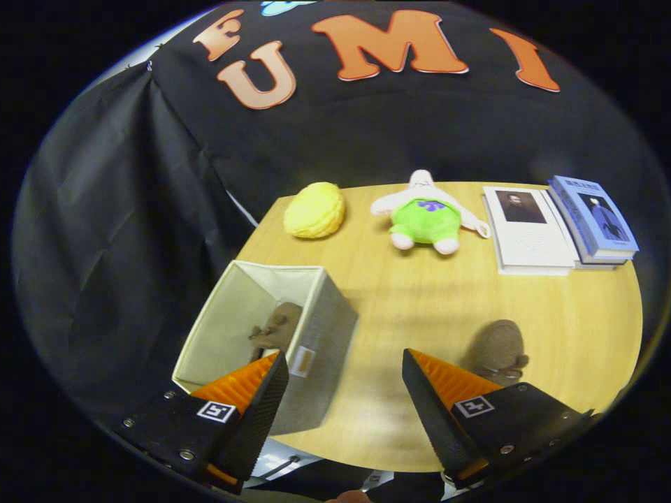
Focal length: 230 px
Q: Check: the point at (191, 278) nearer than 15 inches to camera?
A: no
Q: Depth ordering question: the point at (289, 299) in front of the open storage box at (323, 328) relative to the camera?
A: no
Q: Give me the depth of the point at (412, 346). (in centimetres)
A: Its depth is about 33.3 centimetres.
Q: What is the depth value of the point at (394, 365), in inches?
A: 12.5 inches.
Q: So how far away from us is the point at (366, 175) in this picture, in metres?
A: The depth is 0.754 metres.
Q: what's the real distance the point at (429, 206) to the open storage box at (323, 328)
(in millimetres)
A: Roughly 308 millimetres.
